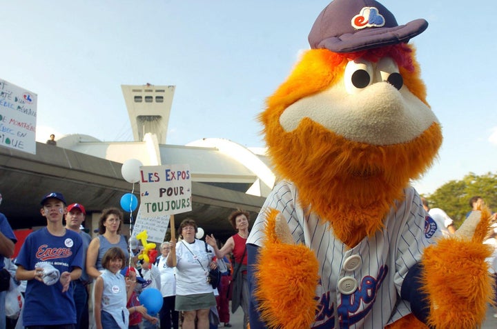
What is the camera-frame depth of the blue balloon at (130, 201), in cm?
867.2
